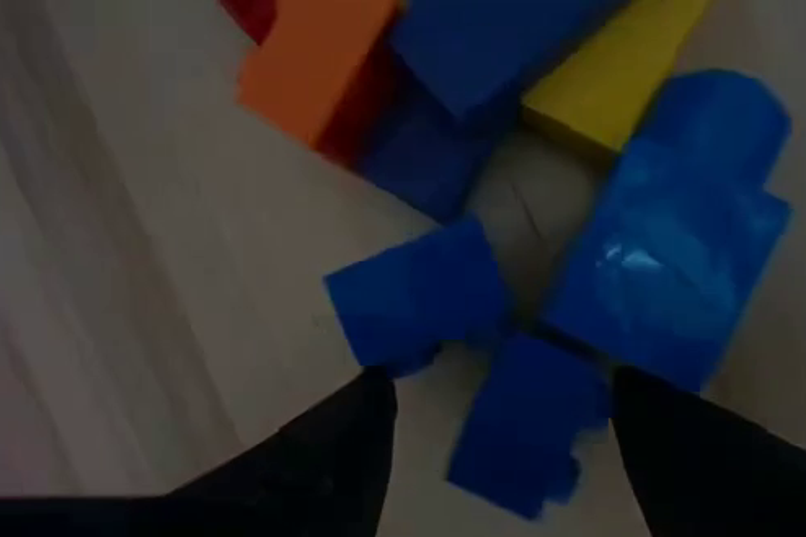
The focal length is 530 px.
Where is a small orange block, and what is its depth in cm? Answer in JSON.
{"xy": [304, 71], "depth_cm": 10.1}
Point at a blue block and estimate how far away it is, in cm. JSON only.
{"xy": [420, 296], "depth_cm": 10.1}
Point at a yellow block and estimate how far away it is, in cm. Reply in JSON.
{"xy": [586, 103], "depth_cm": 11.0}
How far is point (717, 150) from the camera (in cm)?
9.6
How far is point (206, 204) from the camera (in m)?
0.137
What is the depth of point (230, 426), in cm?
13.9
